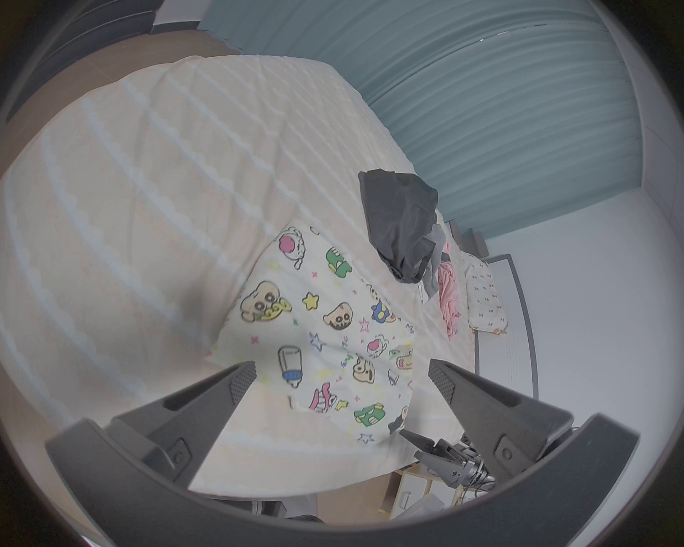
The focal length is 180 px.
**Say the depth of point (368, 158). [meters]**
~0.539 meters

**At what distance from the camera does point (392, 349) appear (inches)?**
~12.8 inches

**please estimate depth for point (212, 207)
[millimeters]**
~185 millimeters

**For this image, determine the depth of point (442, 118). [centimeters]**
~96.2 centimeters

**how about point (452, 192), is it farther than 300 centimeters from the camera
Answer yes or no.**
No

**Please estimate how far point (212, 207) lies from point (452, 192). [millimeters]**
~1808 millimeters

